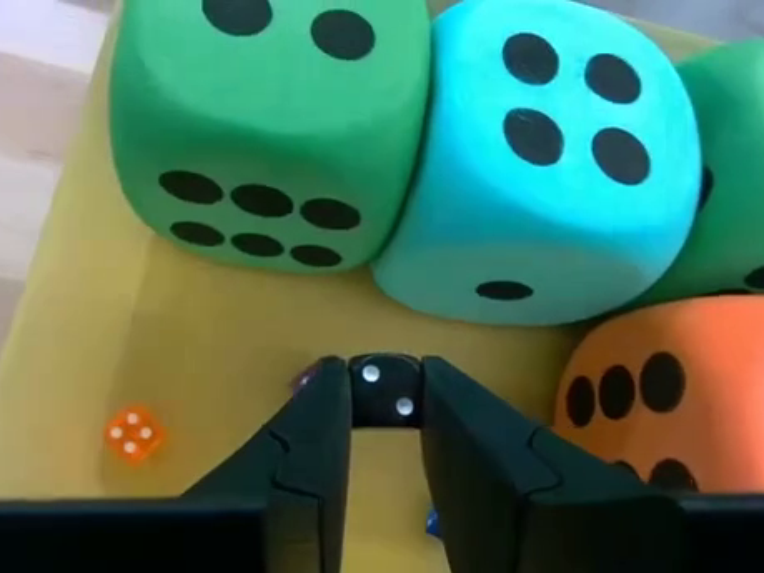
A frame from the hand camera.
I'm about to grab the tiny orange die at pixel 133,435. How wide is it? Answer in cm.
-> 1.6 centimetres
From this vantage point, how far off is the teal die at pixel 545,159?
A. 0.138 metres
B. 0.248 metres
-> A.
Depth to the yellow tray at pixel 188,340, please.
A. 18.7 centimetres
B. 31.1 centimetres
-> A.
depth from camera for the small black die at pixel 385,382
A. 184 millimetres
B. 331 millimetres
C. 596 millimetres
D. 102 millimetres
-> D.
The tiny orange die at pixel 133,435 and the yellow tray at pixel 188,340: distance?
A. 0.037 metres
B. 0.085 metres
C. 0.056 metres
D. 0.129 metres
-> A.
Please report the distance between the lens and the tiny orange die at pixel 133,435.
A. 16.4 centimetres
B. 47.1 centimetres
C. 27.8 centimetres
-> A.
